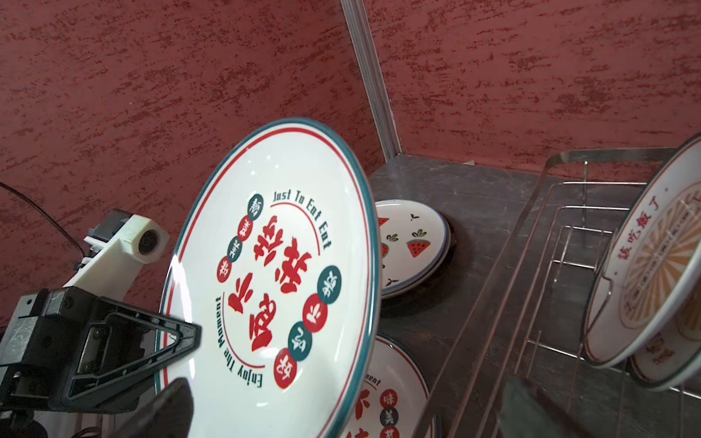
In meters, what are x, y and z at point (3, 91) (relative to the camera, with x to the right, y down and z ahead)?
(-0.488, -0.168, 0.429)

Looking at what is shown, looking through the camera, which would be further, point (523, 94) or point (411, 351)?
point (523, 94)

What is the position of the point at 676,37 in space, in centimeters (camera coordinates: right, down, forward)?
(36.4, -19.0, 36.1)

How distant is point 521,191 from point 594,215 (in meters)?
0.111

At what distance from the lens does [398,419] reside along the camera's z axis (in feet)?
0.987

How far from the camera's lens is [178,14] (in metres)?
0.526

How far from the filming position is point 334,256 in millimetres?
155

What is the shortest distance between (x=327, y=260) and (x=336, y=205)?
2.6cm

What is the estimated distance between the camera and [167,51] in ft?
1.733

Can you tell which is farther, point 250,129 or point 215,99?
point 250,129

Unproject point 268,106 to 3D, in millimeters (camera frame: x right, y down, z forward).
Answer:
(-170, -218, 650)

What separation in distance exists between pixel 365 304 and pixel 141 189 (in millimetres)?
575

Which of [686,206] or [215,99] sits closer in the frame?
[686,206]

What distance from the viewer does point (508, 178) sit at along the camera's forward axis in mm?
566

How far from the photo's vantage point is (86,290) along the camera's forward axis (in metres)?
0.240

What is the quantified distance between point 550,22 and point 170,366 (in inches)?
22.79

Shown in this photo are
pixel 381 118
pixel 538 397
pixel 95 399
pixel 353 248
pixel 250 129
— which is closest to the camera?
pixel 538 397

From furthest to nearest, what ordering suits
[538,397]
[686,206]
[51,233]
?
[51,233]
[686,206]
[538,397]

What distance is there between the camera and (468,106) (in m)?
0.620

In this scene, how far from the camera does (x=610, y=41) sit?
40.6cm

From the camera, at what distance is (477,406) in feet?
0.960

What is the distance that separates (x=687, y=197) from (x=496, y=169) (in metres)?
0.369

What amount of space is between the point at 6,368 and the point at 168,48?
0.511 meters
